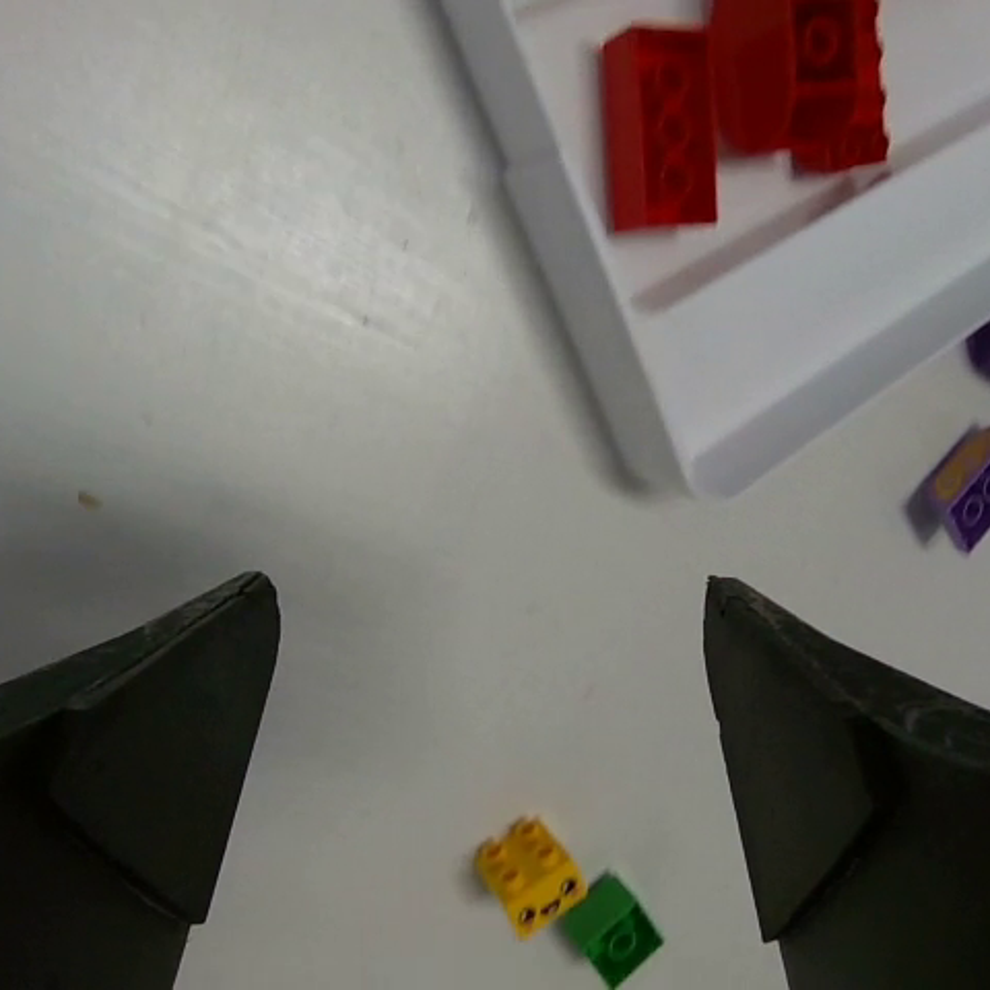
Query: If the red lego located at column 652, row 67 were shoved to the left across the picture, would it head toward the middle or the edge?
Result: the middle
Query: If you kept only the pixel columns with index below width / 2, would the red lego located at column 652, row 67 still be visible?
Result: no
